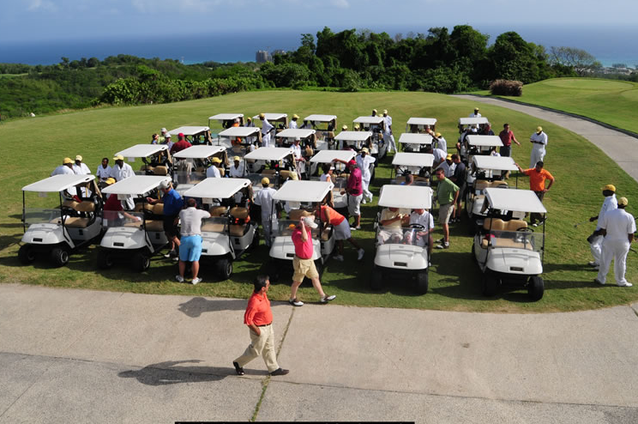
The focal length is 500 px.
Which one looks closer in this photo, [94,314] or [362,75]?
[94,314]

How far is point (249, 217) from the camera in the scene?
11.3m

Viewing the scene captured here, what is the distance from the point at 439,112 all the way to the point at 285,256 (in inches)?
898

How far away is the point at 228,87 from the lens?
46646mm

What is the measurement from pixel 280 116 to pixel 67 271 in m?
12.4

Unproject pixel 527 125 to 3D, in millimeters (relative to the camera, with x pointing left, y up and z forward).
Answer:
(-11089, 4576, 26367)

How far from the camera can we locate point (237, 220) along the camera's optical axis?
36.7 ft

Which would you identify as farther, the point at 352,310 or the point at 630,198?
the point at 630,198

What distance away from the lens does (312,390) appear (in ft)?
22.4

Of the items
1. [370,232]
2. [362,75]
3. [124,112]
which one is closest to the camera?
[370,232]

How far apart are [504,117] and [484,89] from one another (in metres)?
26.2

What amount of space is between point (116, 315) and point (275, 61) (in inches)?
2284

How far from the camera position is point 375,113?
823 inches

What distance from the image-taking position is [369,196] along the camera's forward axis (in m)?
14.6

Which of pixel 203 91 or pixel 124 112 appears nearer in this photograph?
pixel 124 112

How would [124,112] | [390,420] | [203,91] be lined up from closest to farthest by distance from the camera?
1. [390,420]
2. [124,112]
3. [203,91]

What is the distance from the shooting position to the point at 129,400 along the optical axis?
6.69 m

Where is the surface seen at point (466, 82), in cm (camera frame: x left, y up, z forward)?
(-1681, 1466, 5651)

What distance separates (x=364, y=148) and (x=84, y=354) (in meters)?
10.7

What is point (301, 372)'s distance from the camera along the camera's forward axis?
7.21m

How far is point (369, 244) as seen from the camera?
11.9 m

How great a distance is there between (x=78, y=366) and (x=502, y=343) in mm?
6506

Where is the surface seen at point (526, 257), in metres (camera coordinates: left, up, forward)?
(-3.84, -0.83, 9.17)
